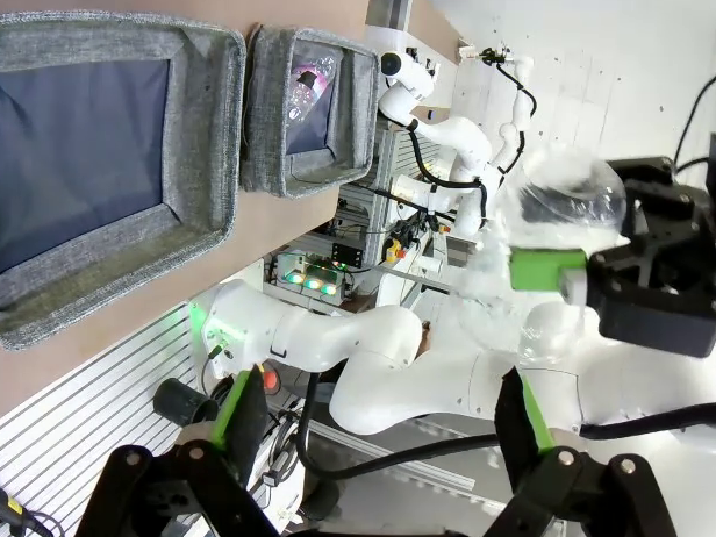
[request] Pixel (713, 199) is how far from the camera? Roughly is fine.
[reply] 6in
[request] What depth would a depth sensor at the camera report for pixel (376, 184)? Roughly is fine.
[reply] 68in
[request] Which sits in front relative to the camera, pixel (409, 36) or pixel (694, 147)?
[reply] pixel (409, 36)
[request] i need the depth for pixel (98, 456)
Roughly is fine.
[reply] 23in
